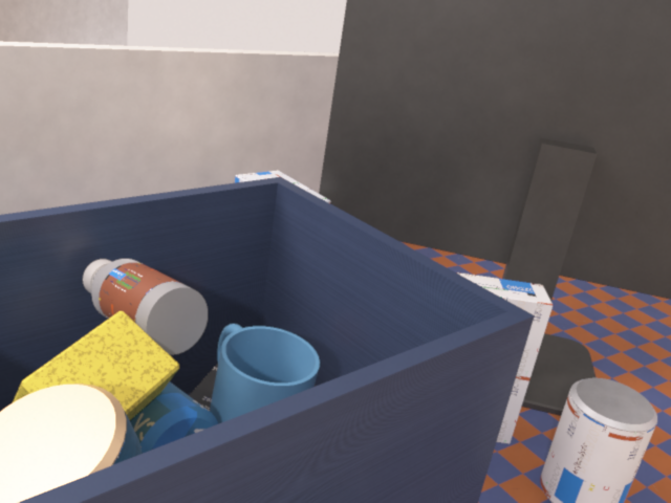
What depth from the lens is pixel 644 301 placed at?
42.91 inches

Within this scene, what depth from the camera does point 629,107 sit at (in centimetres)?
72.0

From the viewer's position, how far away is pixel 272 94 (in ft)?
2.981

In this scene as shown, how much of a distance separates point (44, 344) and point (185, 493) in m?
0.305

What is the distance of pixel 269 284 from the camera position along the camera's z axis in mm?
722

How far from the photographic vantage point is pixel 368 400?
1.330 ft

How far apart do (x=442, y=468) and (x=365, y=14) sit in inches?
18.31

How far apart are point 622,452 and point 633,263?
253 millimetres

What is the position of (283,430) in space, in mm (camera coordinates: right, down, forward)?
(-27, 92, 363)

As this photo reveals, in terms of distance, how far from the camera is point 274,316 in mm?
726

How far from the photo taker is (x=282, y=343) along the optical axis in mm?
560

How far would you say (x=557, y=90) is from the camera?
72.7 cm

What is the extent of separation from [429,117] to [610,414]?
351 millimetres

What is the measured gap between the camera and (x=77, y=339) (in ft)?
1.972

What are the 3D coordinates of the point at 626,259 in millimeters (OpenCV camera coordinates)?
(319, 9, 780)

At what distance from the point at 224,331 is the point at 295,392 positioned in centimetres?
10.2

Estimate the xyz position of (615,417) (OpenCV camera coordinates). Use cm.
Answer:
(23.6, 14.0, 59.9)
